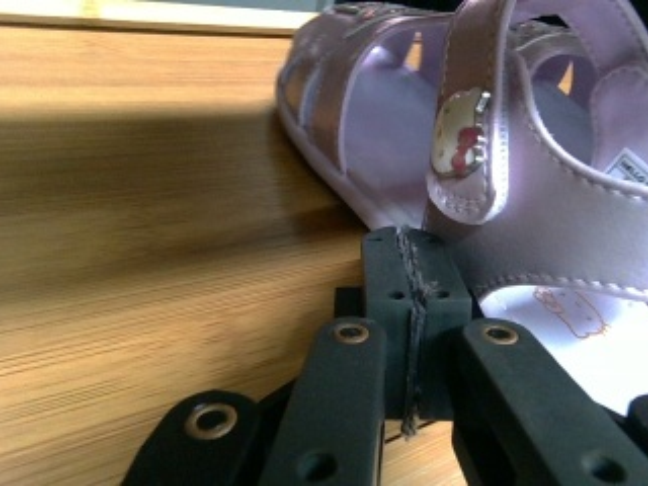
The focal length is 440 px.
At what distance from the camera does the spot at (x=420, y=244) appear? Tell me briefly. 9.2 cm.
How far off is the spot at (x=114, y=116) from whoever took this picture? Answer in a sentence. I'd estimate 15.1 cm.
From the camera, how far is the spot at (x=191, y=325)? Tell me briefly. 10.4 cm.
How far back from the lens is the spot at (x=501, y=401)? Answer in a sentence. I'd estimate 5.7 cm.
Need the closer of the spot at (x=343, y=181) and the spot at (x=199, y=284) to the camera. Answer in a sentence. It looks like the spot at (x=199, y=284) is nearer.
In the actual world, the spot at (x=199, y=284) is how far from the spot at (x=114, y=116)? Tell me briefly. 7.5 cm
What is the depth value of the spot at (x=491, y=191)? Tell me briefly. About 7.7 cm.
